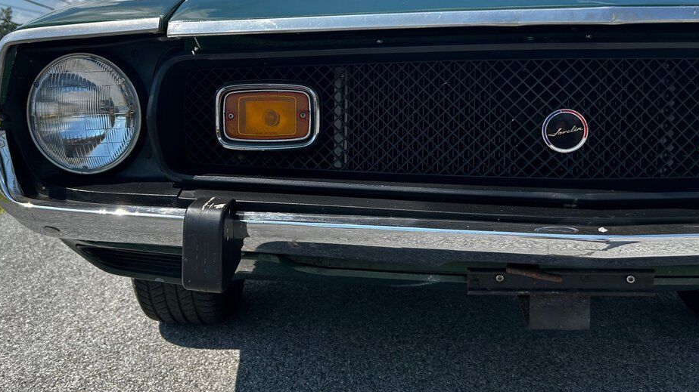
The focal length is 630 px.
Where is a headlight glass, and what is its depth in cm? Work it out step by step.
Pixel: (84, 113)
Edge pixels: (62, 57), (104, 170)
Size in pixels = sqrt((104 - 62)**2 + (170 - 57)**2) = 121 px
Real size ~ 17.9 cm
Depth = focal length * real size / size in pixels = 630 * 17.9 / 121 = 93.2 cm
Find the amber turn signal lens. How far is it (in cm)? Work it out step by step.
Pixel: (265, 115)
Edge pixels: (219, 117), (315, 113)
Size in pixels = sqrt((315 - 219)**2 + (117 - 113)**2) = 96 px
Real size ~ 14.0 cm
Depth = focal length * real size / size in pixels = 630 * 14.0 / 96 = 91.9 cm
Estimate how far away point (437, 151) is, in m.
0.923
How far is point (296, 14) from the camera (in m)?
0.851
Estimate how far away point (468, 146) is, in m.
0.914
